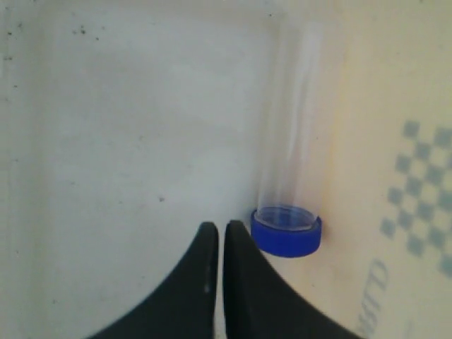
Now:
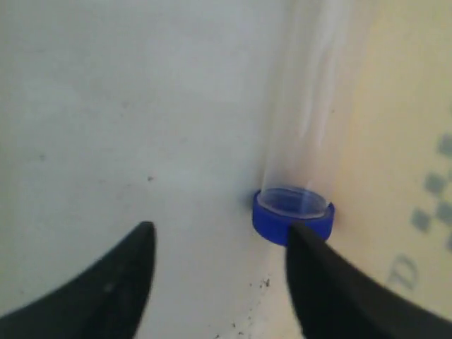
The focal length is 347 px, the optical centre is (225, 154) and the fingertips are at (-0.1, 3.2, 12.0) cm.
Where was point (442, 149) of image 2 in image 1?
[398, 167]
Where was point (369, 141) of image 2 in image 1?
[346, 161]
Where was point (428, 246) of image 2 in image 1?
[394, 250]
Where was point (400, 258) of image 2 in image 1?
[374, 262]
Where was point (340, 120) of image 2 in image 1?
[324, 145]
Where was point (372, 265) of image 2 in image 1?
[354, 268]
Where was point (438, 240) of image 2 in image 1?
[400, 244]
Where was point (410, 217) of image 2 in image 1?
[380, 225]
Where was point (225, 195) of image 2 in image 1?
[227, 212]
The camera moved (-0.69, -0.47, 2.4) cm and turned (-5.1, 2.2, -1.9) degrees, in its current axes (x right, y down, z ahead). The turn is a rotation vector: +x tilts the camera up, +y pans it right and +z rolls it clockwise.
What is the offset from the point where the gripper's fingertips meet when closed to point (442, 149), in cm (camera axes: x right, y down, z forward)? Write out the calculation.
In image 1: (398, 167)
Lens distortion: small
Corrected for the turn = (398, 167) rotated by (5.1, -2.2, 1.9) degrees = (382, 142)
Parallax in x = 382 - 442 = -60 px
Pixels from centre = 382 - 225 = 157 px
Depth = (focal length · move right - pixels from centre · move ahead) / parallax = (347 · (-0.69) - 157 · 2.4) / (-60) = (-239.43 - 376.8) / (-60) = -616.23 / (-60) = 10.3 cm
Right of the camera = (x - centre x) · depth / focal length = (442 - 225) · 10.3 / 347 = 6.4 cm
Down from the camera = (y - centre y) · depth / focal length = (149 - 154) · 10.3 / 347 = -0.1 cm
Offset = (right, down, depth) - fingertips = (6.4, -0.1, 10.3) - (-0.1, 3.2, 12.0) = (6.5, -3.3, -1.7) cm
If I closed now, would that point be between the fingertips? no
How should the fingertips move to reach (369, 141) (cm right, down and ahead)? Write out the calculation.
In image 1: (346, 161)
Lens distortion: small
Corrected for the turn = (346, 161) rotated by (5.1, -2.2, 1.9) degrees = (332, 134)
Parallax in x = 332 - 369 = -37 px
Pixels from centre = 332 - 225 = 107 px
Depth = (focal length · move right - pixels from centre · move ahead) / parallax = (347 · (-0.69) - 107 · 2.4) / (-37) = (-239.43 - 256.8) / (-37) = -496.23 / (-37) = 13.4 cm
Right of the camera = (x - centre x) · depth / focal length = (369 - 225) · 13.4 / 347 = 5.6 cm
Down from the camera = (y - centre y) · depth / focal length = (141 - 154) · 13.4 / 347 = -0.5 cm
Offset = (right, down, depth) - fingertips = (5.6, -0.5, 13.4) - (-0.1, 3.2, 12.0) = (5.7, -3.7, 1.4) cm
If I closed now, would that point be between the fingertips? no
